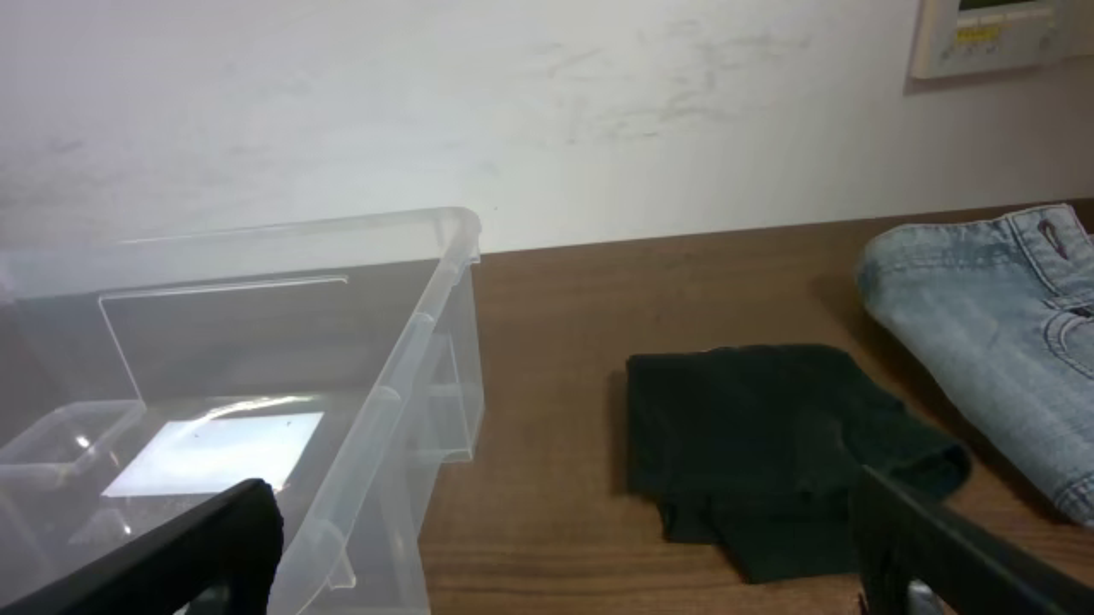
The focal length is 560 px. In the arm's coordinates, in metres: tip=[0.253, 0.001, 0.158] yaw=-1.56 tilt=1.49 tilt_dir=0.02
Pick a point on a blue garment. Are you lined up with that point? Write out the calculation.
Blue garment: at (978, 289)
Where the gripper would land if it went straight down: below the image
Offset right in the image ≈ 0.272 m
Offset up in the image ≈ 0.257 m
Image right, in the arm's axes = (cos(yaw), sin(yaw)) = (cos(-1.56), sin(-1.56)) = (0.011, -1.000)
Image up, in the arm's axes = (-sin(yaw), cos(yaw)) = (1.000, 0.011)
Move = offset right · image right + offset up · image up = 0.272 · (0.011, -1.000) + 0.257 · (1.000, 0.011) = (0.260, -0.269) m
Goal = tip + move = (0.253, 0.001) + (0.260, -0.269) = (0.513, -0.268) m
Length of the move = √(0.260² + (-0.269)²) = 0.374 m
Lined up (within 0.02 m)? 0.374 ≥ 0.02, so no
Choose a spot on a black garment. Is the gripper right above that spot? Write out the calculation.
Black garment: at (761, 421)
Where the gripper would land if it went straight down: below the image
Offset right in the image ≈ 0.103 m
Offset up in the image ≈ 0.168 m
Image right, in the arm's axes = (cos(yaw), sin(yaw)) = (cos(-1.56), sin(-1.56)) = (0.011, -1.000)
Image up, in the arm's axes = (-sin(yaw), cos(yaw)) = (1.000, 0.011)
Move = offset right · image right + offset up · image up = 0.103 · (0.011, -1.000) + 0.168 · (1.000, 0.011) = (0.169, -0.101) m
Goal = tip + move = (0.253, 0.001) + (0.169, -0.101) = (0.422, -0.100) m
Length of the move = √(0.169² + (-0.101)²) = 0.197 m
Lined up (within 0.02 m)? 0.197 ≥ 0.02, so no
